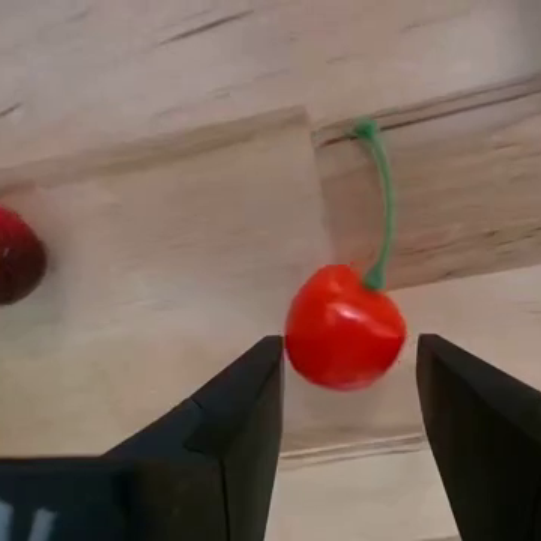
The in-plane displacement between the gripper axis and the red cherry at (347, 323) amounts to 0 centimeters to the left and 1 centimeter up.
The depth of the red cherry at (347, 323) is 10 centimeters.
